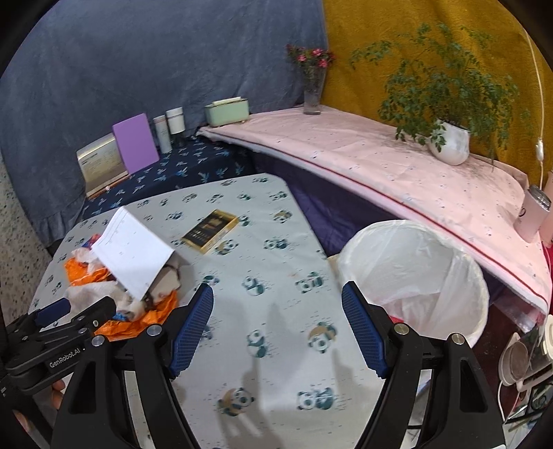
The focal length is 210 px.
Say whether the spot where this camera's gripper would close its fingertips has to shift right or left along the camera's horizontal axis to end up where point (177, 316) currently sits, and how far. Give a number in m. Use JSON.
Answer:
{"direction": "left", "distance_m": 0.046}

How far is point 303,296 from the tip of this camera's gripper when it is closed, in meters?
0.13

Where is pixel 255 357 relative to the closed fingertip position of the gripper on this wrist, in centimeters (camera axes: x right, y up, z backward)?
(-2.5, -9.6, -7.0)

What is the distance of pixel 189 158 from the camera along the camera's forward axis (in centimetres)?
77.8

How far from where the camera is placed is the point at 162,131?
2.724ft

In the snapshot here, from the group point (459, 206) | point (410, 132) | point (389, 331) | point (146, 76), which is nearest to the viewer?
point (389, 331)

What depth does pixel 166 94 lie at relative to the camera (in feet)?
2.45

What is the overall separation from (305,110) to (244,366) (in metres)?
1.18

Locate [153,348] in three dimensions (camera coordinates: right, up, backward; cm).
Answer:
(-4.6, -4.3, -6.1)

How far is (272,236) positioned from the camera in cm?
34.5

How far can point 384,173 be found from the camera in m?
0.43

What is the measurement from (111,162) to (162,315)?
2.951 feet

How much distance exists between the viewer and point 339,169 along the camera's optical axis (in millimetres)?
449

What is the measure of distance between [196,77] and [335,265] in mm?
1042

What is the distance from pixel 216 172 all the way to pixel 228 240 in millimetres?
533

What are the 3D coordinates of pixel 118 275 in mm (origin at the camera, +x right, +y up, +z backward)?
(-193, -52, -202)

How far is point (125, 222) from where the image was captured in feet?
0.74

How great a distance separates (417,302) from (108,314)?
0.51 metres

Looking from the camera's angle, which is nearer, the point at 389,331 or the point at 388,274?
the point at 389,331

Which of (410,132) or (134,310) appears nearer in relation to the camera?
(134,310)

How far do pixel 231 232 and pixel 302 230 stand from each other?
0.12 meters

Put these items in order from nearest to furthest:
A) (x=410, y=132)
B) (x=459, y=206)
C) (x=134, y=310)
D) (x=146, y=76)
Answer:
1. (x=134, y=310)
2. (x=459, y=206)
3. (x=410, y=132)
4. (x=146, y=76)

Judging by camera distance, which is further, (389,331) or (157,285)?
(157,285)

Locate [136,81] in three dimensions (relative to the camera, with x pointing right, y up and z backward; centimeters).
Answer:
(-62.6, 66.5, -60.5)

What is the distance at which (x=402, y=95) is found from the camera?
0.49 metres

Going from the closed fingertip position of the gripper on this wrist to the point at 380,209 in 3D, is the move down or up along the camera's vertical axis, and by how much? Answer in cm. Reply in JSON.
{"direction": "up", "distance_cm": 8.2}

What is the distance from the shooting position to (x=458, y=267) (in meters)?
0.27
